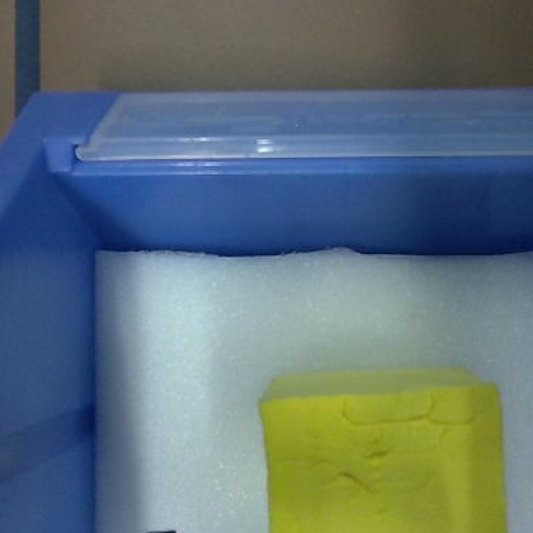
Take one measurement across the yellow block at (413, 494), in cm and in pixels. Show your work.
Physical size ≈ 5.9 cm
Edge pixels: (269, 504), (504, 489)
Size in the image = √((504 − 269)² + (504 − 489)²) = 235 px
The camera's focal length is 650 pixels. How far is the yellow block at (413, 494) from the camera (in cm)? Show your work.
Depth = focal length × physical size / size in the image = 650 × 5.9 / 235 = 16.3 cm
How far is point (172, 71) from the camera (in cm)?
25.2
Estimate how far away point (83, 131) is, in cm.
19.2
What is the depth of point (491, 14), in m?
0.251
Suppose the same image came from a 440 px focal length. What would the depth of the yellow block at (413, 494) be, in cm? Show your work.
Depth = focal length × physical size / size in the image = 440 × 5.9 / 235 = 11.0 cm
